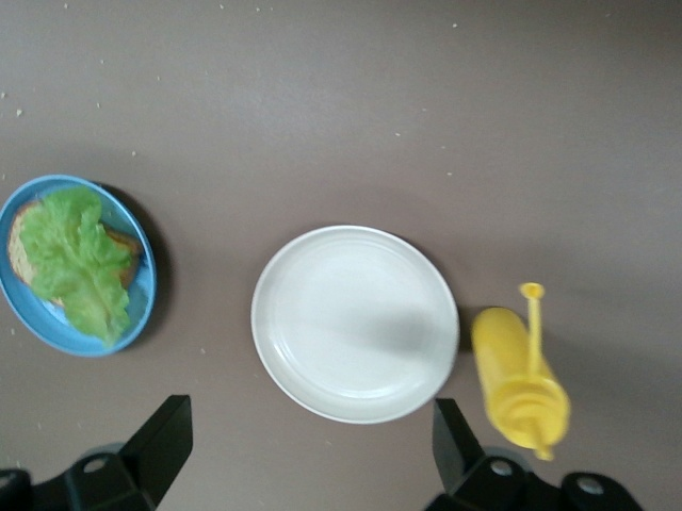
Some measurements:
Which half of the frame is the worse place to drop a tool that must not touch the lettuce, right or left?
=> Left.
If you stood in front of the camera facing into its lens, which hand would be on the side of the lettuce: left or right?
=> Right.
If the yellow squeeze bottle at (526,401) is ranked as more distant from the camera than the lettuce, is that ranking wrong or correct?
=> Wrong.
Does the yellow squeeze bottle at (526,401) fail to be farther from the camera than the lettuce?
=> Yes.
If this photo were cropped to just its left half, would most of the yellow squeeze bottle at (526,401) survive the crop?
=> No.
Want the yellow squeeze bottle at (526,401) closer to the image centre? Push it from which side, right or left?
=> Right.
